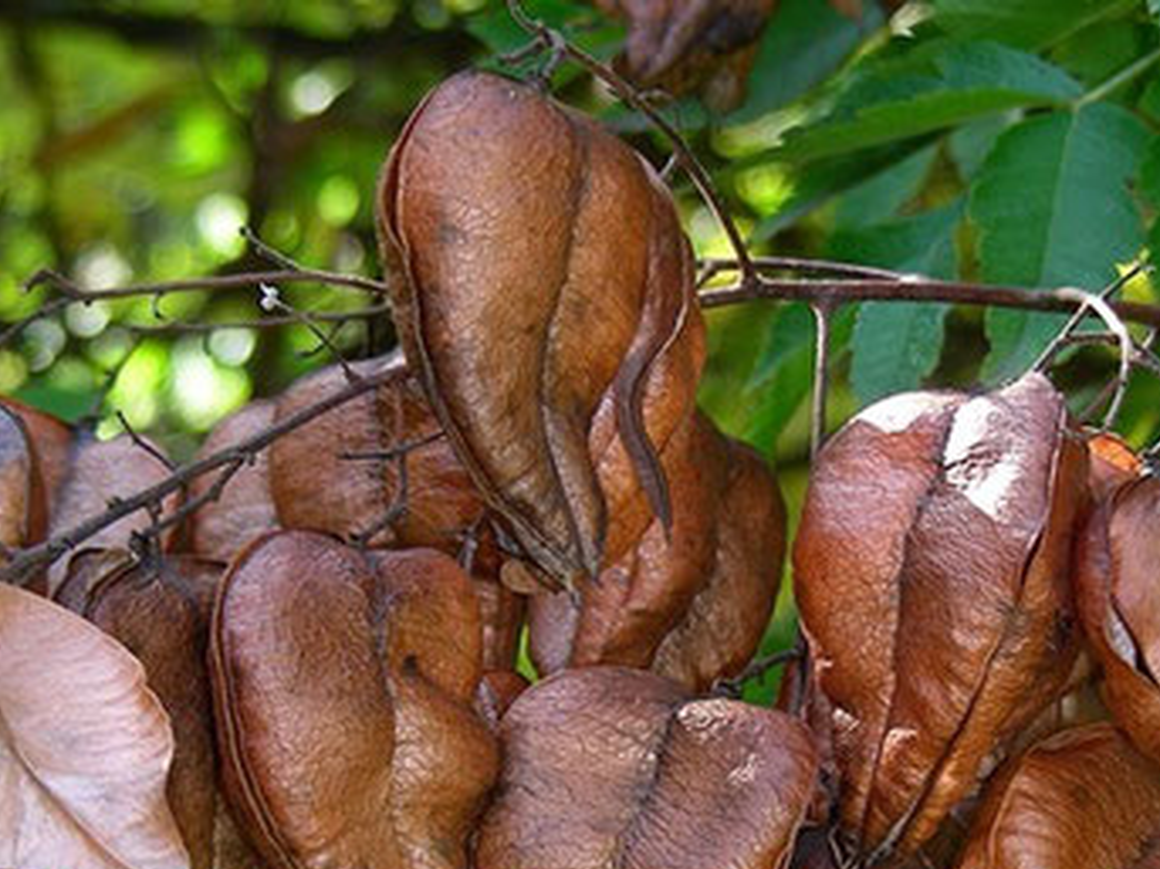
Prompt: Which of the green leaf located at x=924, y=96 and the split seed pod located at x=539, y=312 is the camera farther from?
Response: green leaf

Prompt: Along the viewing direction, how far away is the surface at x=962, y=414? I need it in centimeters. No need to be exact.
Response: 38

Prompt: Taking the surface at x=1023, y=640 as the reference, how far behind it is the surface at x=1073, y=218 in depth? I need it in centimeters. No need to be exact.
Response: 10

